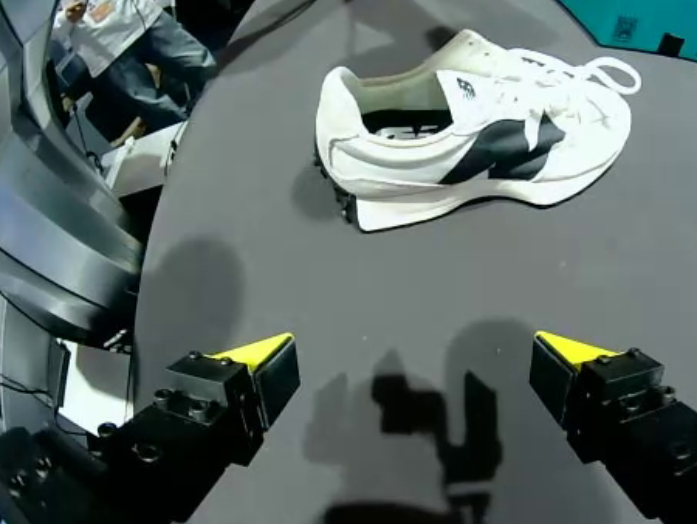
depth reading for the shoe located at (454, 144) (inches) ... 7.4
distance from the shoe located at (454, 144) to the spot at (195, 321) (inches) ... 10.5
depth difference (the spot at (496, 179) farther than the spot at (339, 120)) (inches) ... 1.3
